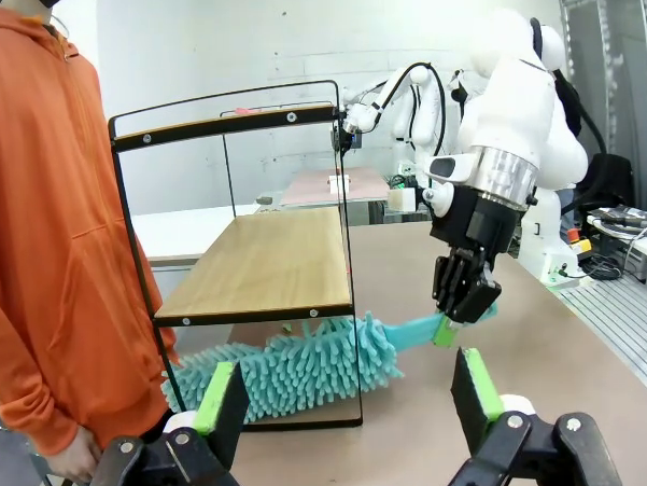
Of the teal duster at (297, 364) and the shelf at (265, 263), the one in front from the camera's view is the teal duster.
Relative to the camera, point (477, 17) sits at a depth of 3275mm.
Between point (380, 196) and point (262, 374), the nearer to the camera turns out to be point (262, 374).
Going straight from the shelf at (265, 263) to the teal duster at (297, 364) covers 134mm.
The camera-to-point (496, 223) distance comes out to 393mm.
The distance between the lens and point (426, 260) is 871mm.
